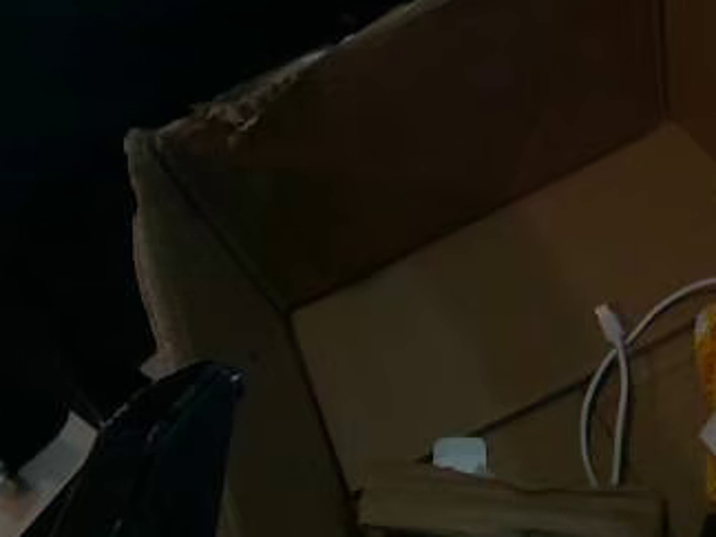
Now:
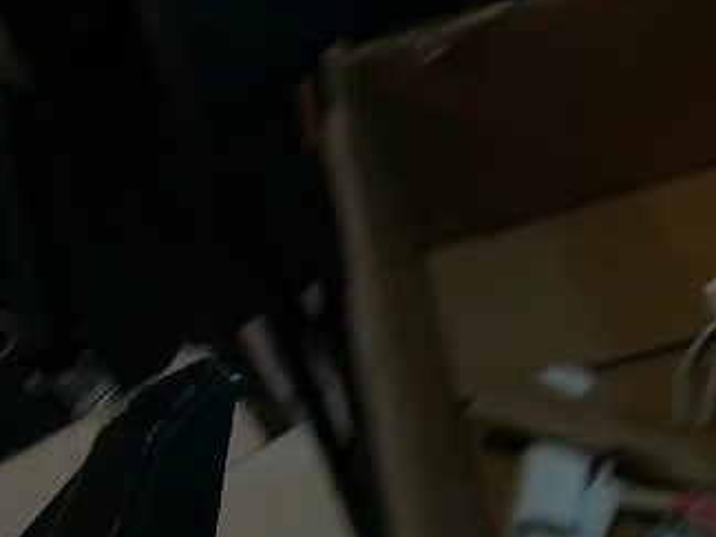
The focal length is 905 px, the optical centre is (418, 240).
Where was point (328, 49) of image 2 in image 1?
[126, 136]
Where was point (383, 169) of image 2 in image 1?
[218, 253]
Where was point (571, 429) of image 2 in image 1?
[471, 521]
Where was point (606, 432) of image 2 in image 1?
[511, 513]
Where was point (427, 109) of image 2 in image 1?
[255, 177]
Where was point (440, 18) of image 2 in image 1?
[248, 78]
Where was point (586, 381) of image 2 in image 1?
[485, 445]
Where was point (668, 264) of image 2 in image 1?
[552, 290]
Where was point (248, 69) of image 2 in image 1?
[34, 177]
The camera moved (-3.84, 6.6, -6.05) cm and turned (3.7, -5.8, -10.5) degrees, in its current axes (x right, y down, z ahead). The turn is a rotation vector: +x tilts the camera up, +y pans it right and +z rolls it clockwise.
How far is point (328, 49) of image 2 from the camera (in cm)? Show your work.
In image 1: (126, 136)
Lens distortion: small
With the camera's turn undone = (126, 136) rotated by (-3.7, 5.8, 10.5) degrees = (243, 155)
Disparity in y = 155 - 49 = 106 px
Pixels from centre = 155 - 240 = -85 px
Depth = (focal length * move down - pixels from centre * move ahead) / disparity = (905 * 6.6 - (-85) * (-6.05)) / 106 = (5973 - 514.25) / 106 = 5458.75 / 106 = 51.5 cm
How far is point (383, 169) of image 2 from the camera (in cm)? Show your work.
In image 1: (218, 253)
Lens distortion: small
With the camera's turn undone = (218, 253) rotated by (-3.7, 5.8, 10.5) degrees = (307, 283)
Disparity in y = 283 - 169 = 114 px
Pixels from centre = 283 - 240 = 43 px
Depth = (focal length * move down - pixels from centre * move ahead) / disparity = (905 * 6.6 - 43 * (-6.05)) / 114 = (5973 - (-260.15)) / 114 = 6233.15 / 114 = 54.7 cm
